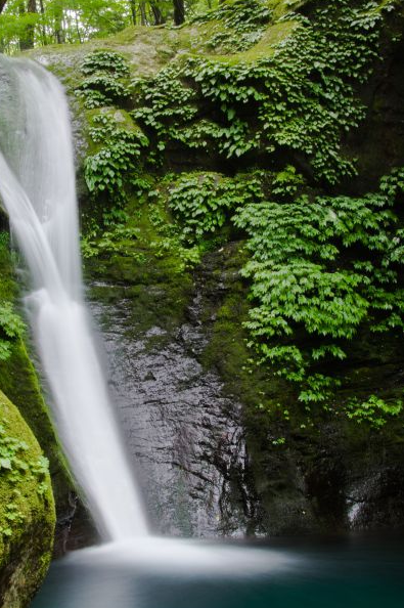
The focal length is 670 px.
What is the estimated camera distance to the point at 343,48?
10.4 meters

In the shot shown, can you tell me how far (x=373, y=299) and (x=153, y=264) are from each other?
10.0ft

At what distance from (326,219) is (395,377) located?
2.34 meters

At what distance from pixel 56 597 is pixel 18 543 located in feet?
10.5

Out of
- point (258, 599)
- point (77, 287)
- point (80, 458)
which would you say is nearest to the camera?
point (258, 599)

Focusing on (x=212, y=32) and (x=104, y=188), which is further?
(x=212, y=32)

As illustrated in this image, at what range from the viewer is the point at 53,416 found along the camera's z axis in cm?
780

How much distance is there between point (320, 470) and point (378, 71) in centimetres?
597

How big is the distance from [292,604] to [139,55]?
362 inches

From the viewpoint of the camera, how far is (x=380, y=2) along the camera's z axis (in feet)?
34.8

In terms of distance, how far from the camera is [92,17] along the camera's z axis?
63.5 ft

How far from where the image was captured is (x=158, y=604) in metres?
5.96

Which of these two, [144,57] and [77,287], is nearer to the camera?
[77,287]

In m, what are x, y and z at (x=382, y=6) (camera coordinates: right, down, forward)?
(2.65, -4.41, 10.50)

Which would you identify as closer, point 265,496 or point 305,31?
point 265,496

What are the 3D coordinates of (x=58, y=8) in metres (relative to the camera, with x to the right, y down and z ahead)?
(-3.96, -8.09, 18.52)

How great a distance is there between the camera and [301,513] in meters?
8.05

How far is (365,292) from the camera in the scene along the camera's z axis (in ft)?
31.2

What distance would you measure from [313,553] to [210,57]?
7.47 m

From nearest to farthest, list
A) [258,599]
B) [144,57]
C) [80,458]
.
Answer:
[258,599] → [80,458] → [144,57]

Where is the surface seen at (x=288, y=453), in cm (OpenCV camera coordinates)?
(105, 184, 828)

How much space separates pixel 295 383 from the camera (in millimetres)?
8735

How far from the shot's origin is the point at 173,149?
10.4 metres
